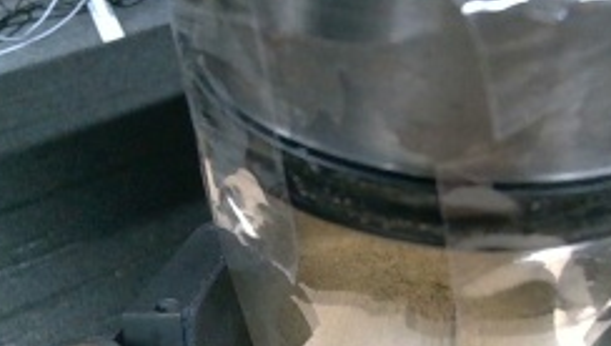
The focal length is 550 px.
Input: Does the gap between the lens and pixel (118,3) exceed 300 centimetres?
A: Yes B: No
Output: B
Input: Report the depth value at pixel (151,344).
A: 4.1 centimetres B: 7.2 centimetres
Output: B
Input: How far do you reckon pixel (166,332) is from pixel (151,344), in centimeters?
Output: 0.3 centimetres
